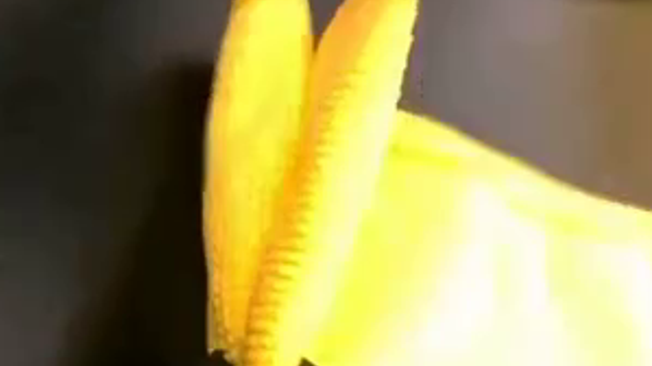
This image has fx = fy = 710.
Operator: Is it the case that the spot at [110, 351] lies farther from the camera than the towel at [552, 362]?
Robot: No.
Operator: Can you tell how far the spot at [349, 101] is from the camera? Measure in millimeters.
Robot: Estimated at 122 millimeters.
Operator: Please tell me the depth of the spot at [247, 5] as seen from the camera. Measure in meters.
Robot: Roughly 0.129 meters.
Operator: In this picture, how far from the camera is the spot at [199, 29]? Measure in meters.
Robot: Roughly 0.143 meters from the viewpoint.
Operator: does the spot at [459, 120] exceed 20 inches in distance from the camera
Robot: No.
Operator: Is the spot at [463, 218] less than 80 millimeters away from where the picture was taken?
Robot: No.
